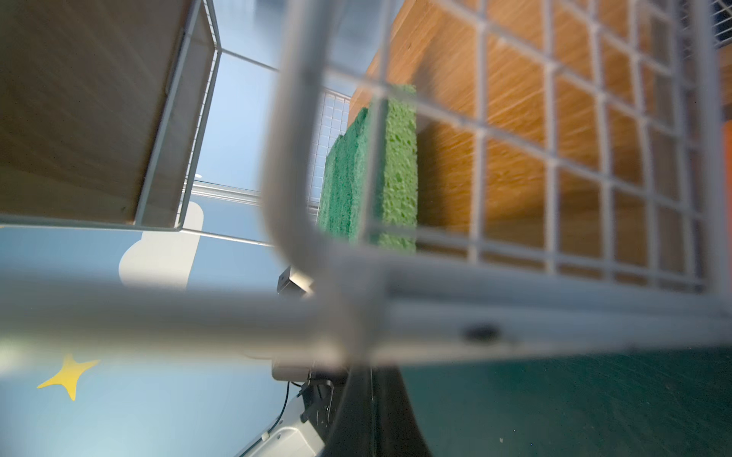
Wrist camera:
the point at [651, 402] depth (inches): 9
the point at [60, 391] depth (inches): 22
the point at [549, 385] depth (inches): 11
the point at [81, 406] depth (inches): 23
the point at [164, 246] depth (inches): 28
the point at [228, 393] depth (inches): 27
